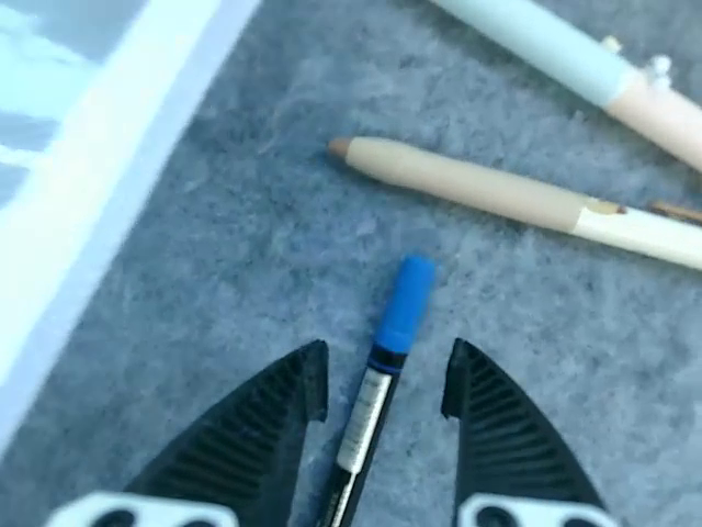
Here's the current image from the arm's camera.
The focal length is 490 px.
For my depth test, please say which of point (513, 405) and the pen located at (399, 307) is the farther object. pen located at (399, 307)
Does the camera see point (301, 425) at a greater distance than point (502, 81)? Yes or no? no
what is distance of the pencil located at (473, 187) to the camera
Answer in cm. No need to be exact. 13
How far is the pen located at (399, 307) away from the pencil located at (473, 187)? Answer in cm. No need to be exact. 4
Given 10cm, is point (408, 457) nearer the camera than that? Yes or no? no
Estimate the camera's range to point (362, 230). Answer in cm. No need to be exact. 14
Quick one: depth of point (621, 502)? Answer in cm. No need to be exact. 14
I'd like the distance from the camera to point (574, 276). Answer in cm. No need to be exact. 14
